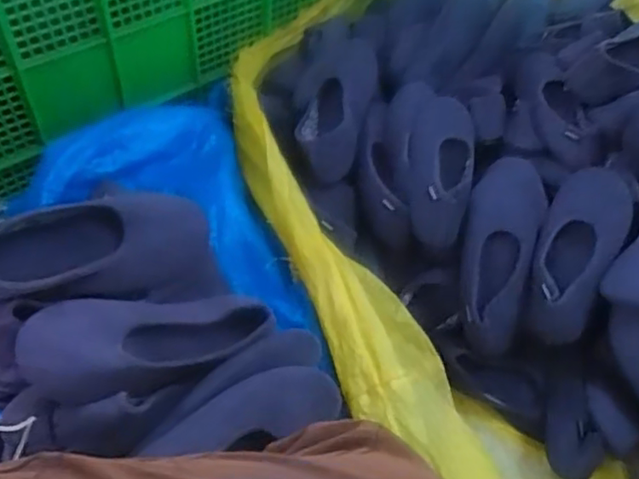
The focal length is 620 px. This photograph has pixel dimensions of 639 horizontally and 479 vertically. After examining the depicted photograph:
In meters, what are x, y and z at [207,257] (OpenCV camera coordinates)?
(-0.120, 0.020, 0.661)

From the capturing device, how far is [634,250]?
844mm

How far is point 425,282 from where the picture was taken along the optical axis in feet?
3.086

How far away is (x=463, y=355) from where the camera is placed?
882mm

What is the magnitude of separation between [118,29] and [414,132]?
479 mm

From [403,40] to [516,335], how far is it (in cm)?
59.3

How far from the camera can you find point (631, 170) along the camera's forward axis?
90.7 centimetres

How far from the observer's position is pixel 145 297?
0.641 m

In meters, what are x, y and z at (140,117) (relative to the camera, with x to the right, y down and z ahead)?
(-0.264, -0.180, 0.908)

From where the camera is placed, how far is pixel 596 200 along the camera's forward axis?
87.9 cm

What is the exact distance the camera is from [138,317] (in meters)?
0.620

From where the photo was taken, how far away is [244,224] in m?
0.849

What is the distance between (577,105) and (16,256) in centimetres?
86.7

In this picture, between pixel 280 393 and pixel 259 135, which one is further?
pixel 259 135

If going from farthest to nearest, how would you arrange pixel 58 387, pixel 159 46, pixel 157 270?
pixel 159 46 → pixel 157 270 → pixel 58 387

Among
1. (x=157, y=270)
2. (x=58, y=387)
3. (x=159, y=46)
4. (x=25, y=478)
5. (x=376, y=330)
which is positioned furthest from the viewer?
(x=159, y=46)

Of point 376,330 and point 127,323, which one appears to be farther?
point 376,330

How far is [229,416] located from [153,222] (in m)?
0.206

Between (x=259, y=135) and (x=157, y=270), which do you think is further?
(x=259, y=135)

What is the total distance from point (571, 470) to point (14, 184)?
93.3 centimetres

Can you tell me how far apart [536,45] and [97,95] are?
0.763 metres

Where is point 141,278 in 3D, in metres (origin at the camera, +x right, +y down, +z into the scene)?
(-0.182, 0.040, 0.628)

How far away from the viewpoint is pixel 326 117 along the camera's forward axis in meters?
0.997
